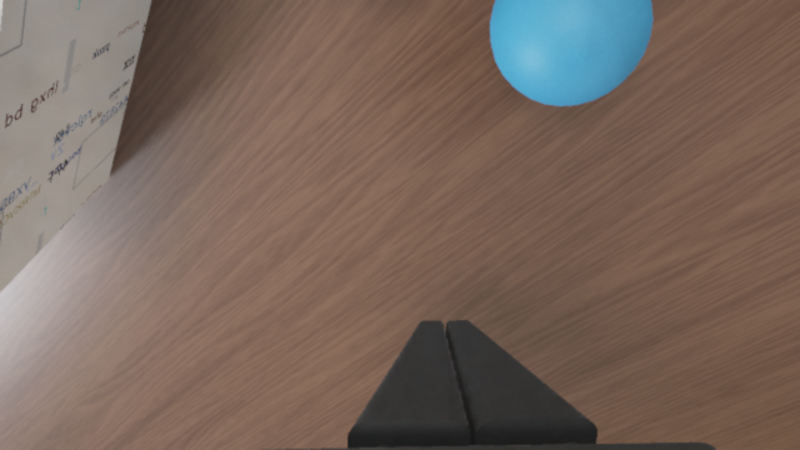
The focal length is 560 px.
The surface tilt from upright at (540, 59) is 63 deg.
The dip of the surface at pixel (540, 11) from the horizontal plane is 39 deg.
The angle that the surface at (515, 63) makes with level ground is 50 deg.
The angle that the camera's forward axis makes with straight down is 36 deg.
